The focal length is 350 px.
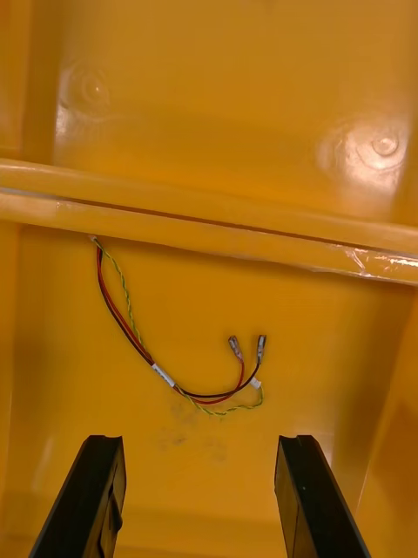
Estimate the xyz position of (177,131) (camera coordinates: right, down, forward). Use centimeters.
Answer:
(-1.7, -10.2, 23.7)

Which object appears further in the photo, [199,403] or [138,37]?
[199,403]

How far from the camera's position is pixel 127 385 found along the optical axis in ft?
0.880

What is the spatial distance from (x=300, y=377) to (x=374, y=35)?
0.249m

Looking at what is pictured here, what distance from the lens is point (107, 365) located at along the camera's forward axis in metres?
0.265

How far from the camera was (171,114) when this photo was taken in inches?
9.25

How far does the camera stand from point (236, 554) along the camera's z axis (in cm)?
29.8

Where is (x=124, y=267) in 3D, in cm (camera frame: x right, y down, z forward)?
(-5.6, -0.8, 25.3)

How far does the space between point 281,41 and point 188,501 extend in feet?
1.176

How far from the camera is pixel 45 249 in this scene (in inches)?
9.84

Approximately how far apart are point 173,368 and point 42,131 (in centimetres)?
19.5

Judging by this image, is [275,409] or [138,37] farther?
[275,409]

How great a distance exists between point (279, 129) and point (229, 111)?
3.7 cm

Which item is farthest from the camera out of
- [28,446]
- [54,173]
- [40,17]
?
[28,446]

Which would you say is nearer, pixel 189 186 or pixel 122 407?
pixel 189 186

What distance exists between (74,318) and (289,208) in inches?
6.86

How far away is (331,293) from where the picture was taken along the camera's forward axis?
10.23 inches

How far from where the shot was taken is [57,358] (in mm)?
264

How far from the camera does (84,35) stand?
0.226m

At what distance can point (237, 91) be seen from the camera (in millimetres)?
233

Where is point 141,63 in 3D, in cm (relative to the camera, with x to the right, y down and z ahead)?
(-4.0, -14.5, 22.9)

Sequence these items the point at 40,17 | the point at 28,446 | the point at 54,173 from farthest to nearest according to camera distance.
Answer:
the point at 28,446
the point at 40,17
the point at 54,173

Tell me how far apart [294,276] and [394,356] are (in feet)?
0.344
